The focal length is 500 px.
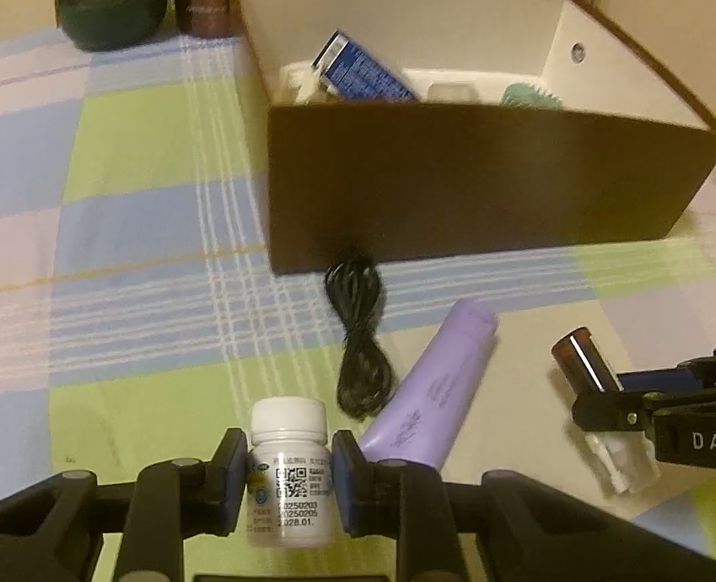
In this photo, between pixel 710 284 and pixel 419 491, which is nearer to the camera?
pixel 419 491

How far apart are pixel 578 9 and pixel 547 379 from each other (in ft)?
1.250

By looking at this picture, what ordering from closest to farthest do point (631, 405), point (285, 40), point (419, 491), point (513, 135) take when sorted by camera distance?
point (419, 491) → point (631, 405) → point (513, 135) → point (285, 40)

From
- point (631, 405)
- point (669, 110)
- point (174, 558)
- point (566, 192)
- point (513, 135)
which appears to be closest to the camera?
point (174, 558)

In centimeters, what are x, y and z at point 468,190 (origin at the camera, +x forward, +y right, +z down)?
(27.5, 6.3, -5.7)

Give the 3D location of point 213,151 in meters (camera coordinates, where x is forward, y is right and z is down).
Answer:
(0.361, -0.107, -0.108)

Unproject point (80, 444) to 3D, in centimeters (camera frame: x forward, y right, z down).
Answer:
(21.6, -13.9, 7.7)

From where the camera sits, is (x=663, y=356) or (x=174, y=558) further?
(x=663, y=356)

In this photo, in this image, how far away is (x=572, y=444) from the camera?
10.19 inches

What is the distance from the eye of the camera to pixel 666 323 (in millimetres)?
325

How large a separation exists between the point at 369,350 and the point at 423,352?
0.093 ft

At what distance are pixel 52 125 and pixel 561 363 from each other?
16.86 inches

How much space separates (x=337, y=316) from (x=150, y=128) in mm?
235

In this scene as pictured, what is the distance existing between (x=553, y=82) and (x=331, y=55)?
0.269 metres

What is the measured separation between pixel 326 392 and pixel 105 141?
0.894 ft

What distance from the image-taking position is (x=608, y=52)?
1.306 ft

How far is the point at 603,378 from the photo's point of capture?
22.4cm

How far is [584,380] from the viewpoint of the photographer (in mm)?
231

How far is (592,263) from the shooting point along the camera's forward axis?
347 mm

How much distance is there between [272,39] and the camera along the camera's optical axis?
0.410m

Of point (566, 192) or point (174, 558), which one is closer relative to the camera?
point (174, 558)

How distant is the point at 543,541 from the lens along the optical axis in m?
0.068

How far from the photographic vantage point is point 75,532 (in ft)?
0.224
